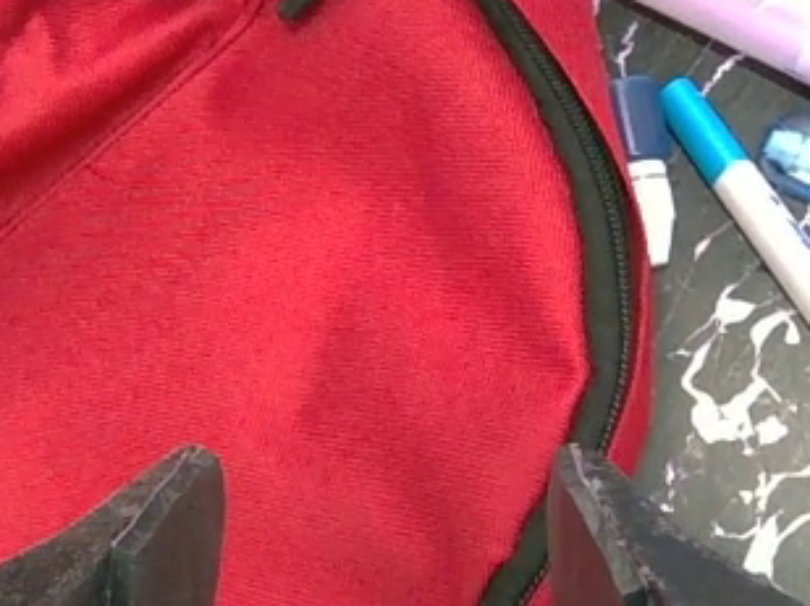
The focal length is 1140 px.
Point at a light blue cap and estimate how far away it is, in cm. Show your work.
Location: (695, 124)
Edge pixels: (666, 85), (727, 167)
Apparent size = sqrt((727 - 666)^2 + (167 - 85)^2) = 102 px
Physical size ≈ 2.9 cm
Distance = focal length * physical size / apparent size = 1140 * 2.9 / 102 = 32.4 cm
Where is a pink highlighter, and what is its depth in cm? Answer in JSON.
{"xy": [795, 27], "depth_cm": 30.3}
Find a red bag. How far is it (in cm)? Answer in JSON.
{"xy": [155, 221], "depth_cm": 28.9}
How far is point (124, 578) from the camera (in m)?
0.101
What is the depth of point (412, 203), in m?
0.267
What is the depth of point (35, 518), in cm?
28.7
